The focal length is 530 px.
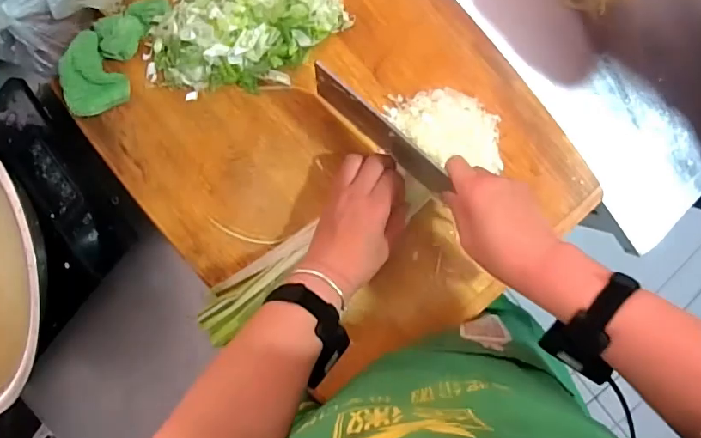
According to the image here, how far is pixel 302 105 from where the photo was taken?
0.580 m

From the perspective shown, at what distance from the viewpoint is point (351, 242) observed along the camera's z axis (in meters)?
0.509

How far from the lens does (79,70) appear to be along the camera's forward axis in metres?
0.536

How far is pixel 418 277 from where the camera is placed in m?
0.595

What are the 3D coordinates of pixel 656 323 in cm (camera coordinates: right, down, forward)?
(20.9, 7.2, 31.6)

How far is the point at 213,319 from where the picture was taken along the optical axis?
0.595 metres

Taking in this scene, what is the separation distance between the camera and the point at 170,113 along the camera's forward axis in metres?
0.582

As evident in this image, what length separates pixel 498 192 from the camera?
1.456 ft

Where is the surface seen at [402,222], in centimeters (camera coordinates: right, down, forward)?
(5.8, 0.4, 59.4)

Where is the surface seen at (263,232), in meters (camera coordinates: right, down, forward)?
(-0.099, 0.014, 0.596)

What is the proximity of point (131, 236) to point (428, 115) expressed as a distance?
0.372 meters

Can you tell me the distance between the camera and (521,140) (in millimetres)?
579

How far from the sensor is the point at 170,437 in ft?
1.059
